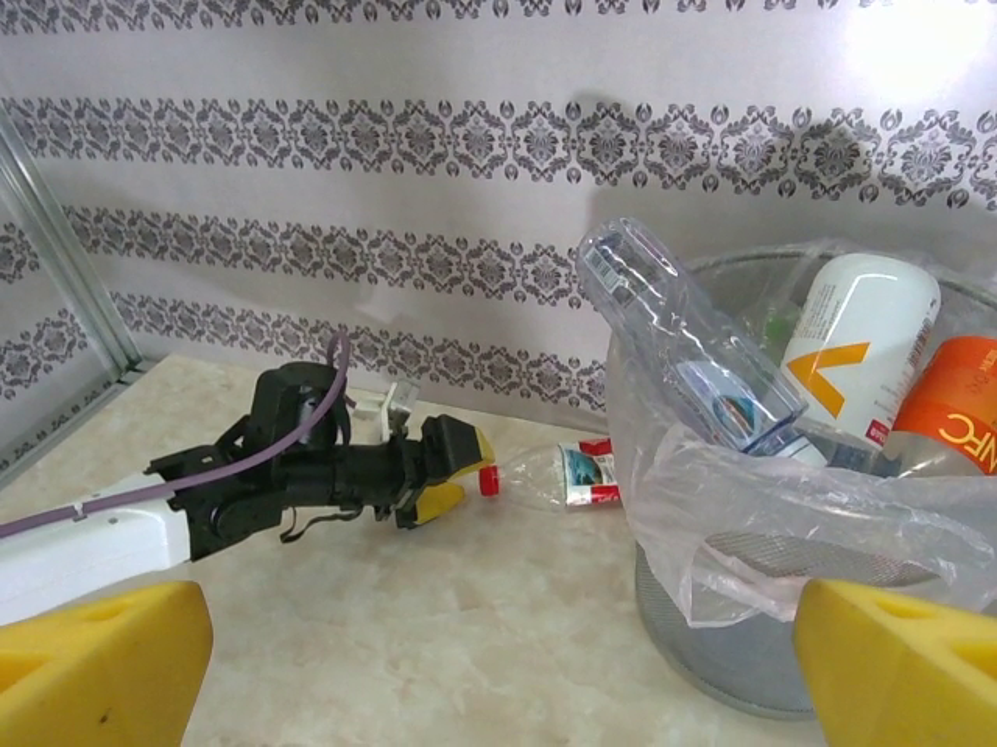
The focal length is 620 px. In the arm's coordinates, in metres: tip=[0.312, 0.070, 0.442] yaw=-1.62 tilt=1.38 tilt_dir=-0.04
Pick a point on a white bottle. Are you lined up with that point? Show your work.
White bottle: at (870, 310)
Where the gripper would land if lowered vertically: below the image
Error right in the image ≈ 0.197 m
Error up in the image ≈ 0.234 m
Image right, in the arm's axes = (cos(yaw), sin(yaw)) = (cos(-1.62), sin(-1.62)) = (-0.049, -0.999)
Image up, in the arm's axes = (-sin(yaw), cos(yaw)) = (0.999, -0.049)
Move = error right · image right + error up · image up = 0.197 · (-0.049, -0.999) + 0.234 · (0.999, -0.049) = (0.224, -0.208) m
Target = tip + move = (0.312, 0.070) + (0.224, -0.208) = (0.536, -0.138) m
Distance to move = √(0.224² + (-0.208)²) = 0.306 m
Lined up (within 0.02 m)? 0.306 ≥ 0.02, so no
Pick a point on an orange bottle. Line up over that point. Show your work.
Orange bottle: at (943, 436)
Where the gripper would land if lowered vertically: below the image
Error right in the image ≈ 0.235 m
Error up in the image ≈ 0.195 m
Image right, in the arm's axes = (cos(yaw), sin(yaw)) = (cos(-1.62), sin(-1.62)) = (-0.049, -0.999)
Image up, in the arm's axes = (-sin(yaw), cos(yaw)) = (0.999, -0.049)
Move = error right · image right + error up · image up = 0.235 · (-0.049, -0.999) + 0.195 · (0.999, -0.049) = (0.183, -0.244) m
Target = tip + move = (0.312, 0.070) + (0.183, -0.244) = (0.495, -0.174) m
Distance to move = √(0.183² + (-0.244)²) = 0.305 m
Lined up already (within 0.02 m)? 0.305 ≥ 0.02, so no
